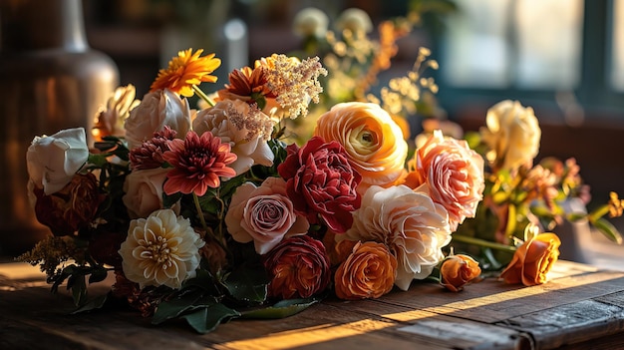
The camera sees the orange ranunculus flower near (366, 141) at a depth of 4 ft.
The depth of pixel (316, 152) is 4 ft.
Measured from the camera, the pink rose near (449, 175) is 4 ft away.
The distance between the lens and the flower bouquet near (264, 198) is 4 ft.
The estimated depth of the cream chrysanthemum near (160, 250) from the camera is 4 ft.
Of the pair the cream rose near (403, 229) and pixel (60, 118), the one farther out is pixel (60, 118).
